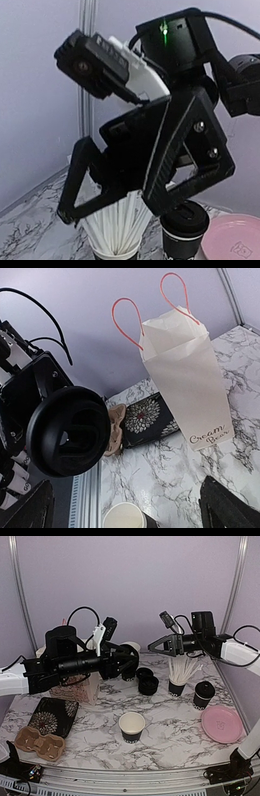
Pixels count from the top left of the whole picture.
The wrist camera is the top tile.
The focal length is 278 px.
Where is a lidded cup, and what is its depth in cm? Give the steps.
Pixel: (184, 236)
Edge pixels: (162, 236), (205, 231)
Size in the image = √((205 - 162)² + (236 - 231)²) = 43 px
True size ≈ 7.7 cm
Distance from the camera = focal length × true size / size in the image = 278 × 7.7 / 43 = 49.8 cm
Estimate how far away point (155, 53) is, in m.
0.252
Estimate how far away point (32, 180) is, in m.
0.702
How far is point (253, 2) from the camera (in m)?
0.533
